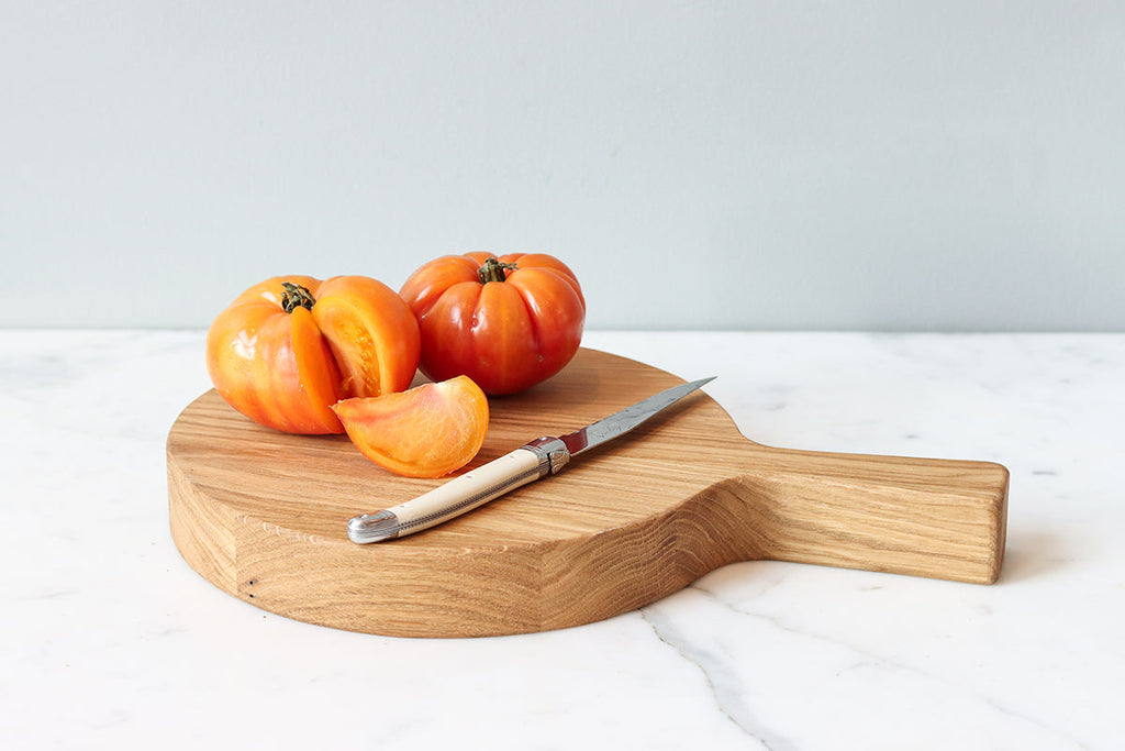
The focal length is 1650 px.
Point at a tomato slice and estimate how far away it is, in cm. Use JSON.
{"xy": [419, 427], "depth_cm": 71.7}
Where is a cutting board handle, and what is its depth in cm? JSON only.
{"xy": [871, 512], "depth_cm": 69.4}
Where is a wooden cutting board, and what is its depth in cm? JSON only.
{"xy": [561, 518], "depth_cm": 67.3}
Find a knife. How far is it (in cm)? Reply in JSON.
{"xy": [507, 474], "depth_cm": 69.0}
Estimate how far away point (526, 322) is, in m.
0.804
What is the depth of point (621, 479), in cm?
71.2
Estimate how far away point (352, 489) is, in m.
0.703
